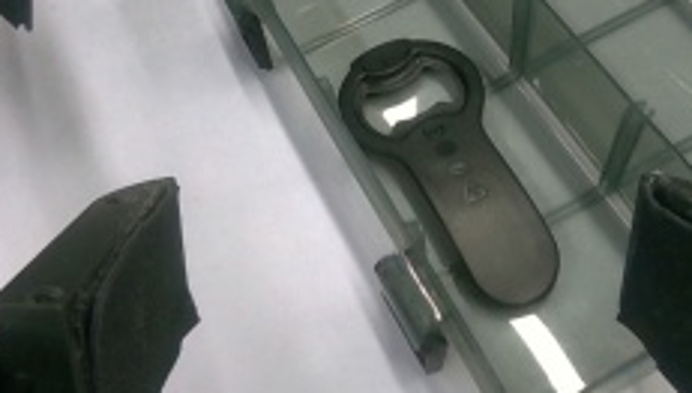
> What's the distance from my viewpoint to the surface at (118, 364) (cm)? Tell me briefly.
Roughly 7.5 cm from the viewpoint.
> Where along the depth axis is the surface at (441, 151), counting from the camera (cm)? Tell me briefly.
Looks like 19.6 cm.
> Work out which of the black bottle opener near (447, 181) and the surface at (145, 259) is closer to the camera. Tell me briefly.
Going with the surface at (145, 259).
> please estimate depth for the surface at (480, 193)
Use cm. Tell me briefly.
18.7 cm or so.
